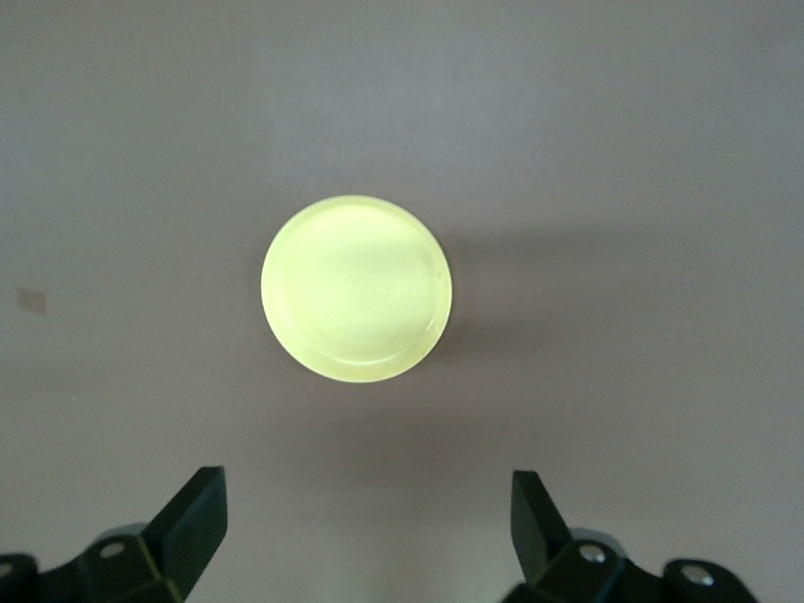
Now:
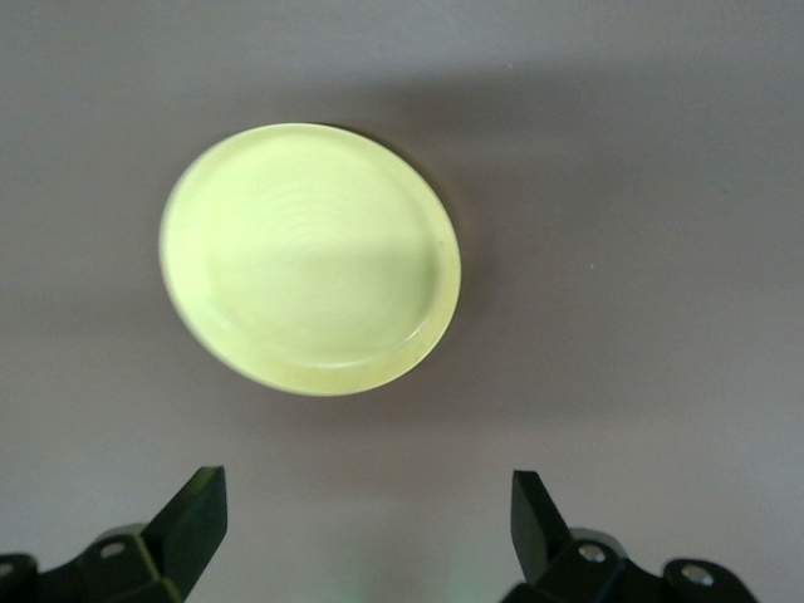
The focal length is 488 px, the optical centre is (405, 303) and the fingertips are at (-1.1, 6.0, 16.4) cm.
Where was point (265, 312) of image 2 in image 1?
[320, 324]
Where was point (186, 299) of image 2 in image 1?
[268, 309]
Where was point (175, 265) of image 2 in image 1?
[264, 284]
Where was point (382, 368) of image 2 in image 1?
[397, 364]
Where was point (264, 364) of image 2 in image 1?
[315, 360]
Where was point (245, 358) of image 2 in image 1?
[303, 355]
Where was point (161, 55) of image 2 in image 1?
[277, 162]
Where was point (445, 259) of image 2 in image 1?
[441, 283]
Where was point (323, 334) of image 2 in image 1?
[357, 341]
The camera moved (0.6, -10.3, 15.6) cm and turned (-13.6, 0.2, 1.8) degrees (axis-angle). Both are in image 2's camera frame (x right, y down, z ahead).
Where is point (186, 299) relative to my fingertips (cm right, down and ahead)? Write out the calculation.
In image 1: (268, 309)
Lens distortion: small
Without the rotation = (268, 309) rotated by (13.6, -0.2, -1.8) degrees = (261, 196)
Shift in y = 196 - 299 = -103 px
Pixels from centre = 196 - 303 = -107 px
Depth = (focal length * move down - pixels from centre * move ahead) / shift = (488 * (-10.3) - (-107) * 15.6) / (-103) = (-5026.4 - (-1669.2)) / (-103) = -3357.2 / (-103) = 32.6 cm
Right of the camera = (x - centre x) * depth / focal length = (186 - 405) * 32.6 / 488 = -14.6 cm
Down from the camera = (y - centre y) * depth / focal length = (299 - 303) * 32.6 / 488 = -0.3 cm
Offset = (right, down, depth) - fingertips = (-14.6, -0.3, 32.6) - (-1.1, 6.0, 16.4) = (-13.5, -6.3, 16.2) cm
Would closing now pinch that exact spot? no
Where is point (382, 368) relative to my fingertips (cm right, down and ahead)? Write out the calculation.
In image 1: (397, 364)
Lens distortion: small
Without the rotation = (397, 364) rotated by (13.6, -0.2, -1.8) degrees = (395, 248)
Shift in y = 248 - 368 = -120 px
Pixels from centre = 248 - 303 = -55 px
Depth = (focal length * move down - pixels from centre * move ahead) / shift = (488 * (-10.3) - (-55) * 15.6) / (-120) = (-5026.4 - (-858)) / (-120) = -4168.4 / (-120) = 34.7 cm
Right of the camera = (x - centre x) * depth / focal length = (382 - 405) * 34.7 / 488 = -1.6 cm
Down from the camera = (y - centre y) * depth / focal length = (368 - 303) * 34.7 / 488 = 4.6 cm
Offset = (right, down, depth) - fingertips = (-1.6, 4.6, 34.7) - (-1.1, 6.0, 16.4) = (-0.5, -1.4, 18.3) cm
Would closing now pinch that exact spot? no
